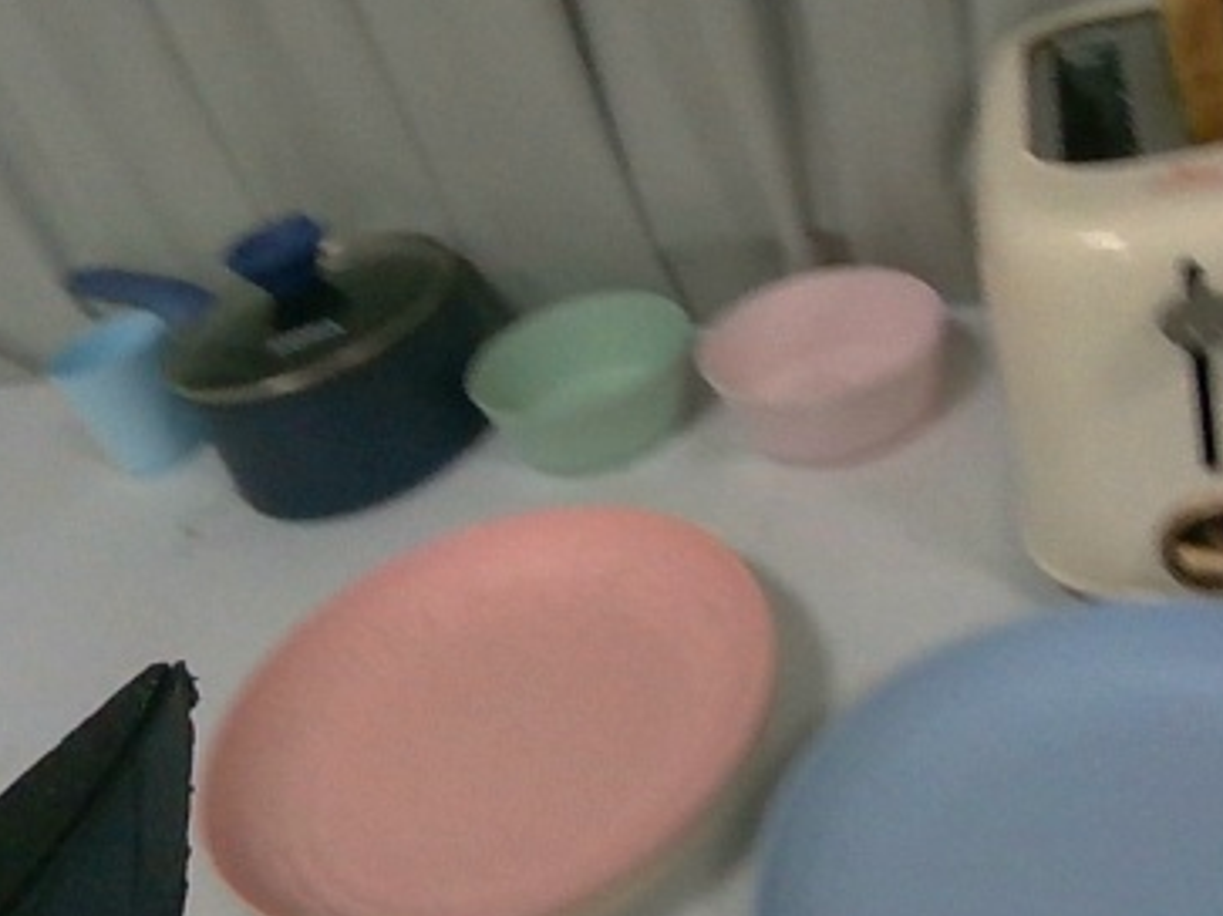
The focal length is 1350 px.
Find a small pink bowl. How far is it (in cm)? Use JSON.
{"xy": [820, 355], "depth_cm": 67.8}
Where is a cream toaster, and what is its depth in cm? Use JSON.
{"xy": [1194, 301], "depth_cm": 39.9}
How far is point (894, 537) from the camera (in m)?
0.567
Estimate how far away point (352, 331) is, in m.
0.697
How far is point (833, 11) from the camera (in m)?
0.611
